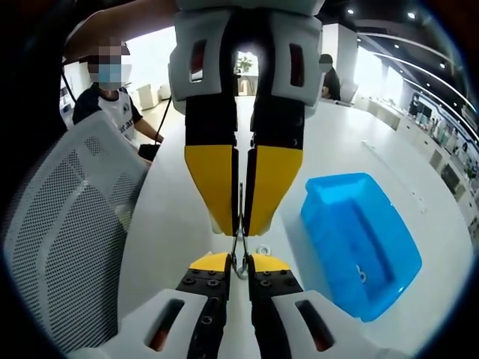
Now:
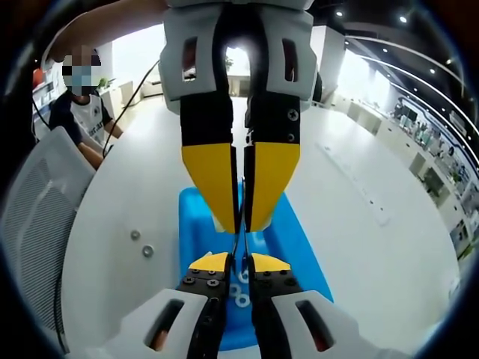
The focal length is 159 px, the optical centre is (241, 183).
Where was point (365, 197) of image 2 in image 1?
[408, 188]
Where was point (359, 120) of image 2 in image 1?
[379, 117]
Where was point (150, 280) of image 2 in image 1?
hidden
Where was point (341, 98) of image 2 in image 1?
[360, 96]
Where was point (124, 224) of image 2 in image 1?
hidden
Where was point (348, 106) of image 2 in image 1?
[367, 104]
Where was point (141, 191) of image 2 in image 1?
hidden
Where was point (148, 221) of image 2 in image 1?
hidden
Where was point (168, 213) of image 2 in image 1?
hidden
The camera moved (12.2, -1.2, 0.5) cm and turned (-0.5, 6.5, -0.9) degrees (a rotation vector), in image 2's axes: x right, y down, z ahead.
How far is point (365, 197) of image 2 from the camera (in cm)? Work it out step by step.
Same point in image 1: (408, 188)
Lens distortion: too large to triangulate
Estimated depth ≈ 26.5 cm
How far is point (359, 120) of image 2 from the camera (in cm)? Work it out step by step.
Same point in image 1: (379, 117)
Lens distortion: too large to triangulate
Estimated depth ≈ 219.7 cm
